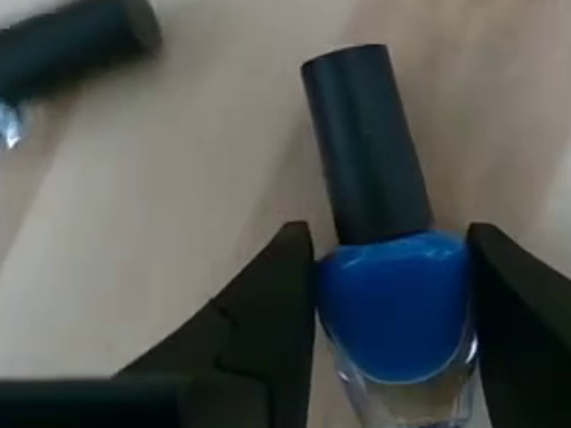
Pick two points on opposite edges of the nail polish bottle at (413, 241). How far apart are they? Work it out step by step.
Physical size ≈ 1.7 cm
Opposite edges: (336, 248), (459, 237)
Size in the image = √((459 − 336)² + (248 − 237)²) = 123 px
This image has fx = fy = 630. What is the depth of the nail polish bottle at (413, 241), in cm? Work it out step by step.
Depth = focal length × physical size ÷ size in the image = 630 × 1.7 ÷ 123 = 8.7 cm
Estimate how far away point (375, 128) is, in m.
0.09
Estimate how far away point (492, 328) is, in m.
0.09
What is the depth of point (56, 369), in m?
0.12
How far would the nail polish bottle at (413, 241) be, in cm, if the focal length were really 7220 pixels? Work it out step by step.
Depth = focal length × physical size ÷ size in the image = 7220 × 1.7 ÷ 123 = 99.8 cm
